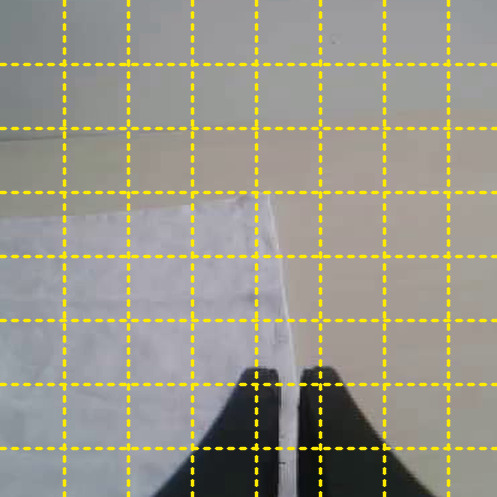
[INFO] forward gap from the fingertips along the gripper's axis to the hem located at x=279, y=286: 30.2 cm
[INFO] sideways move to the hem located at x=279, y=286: left 0.2 cm
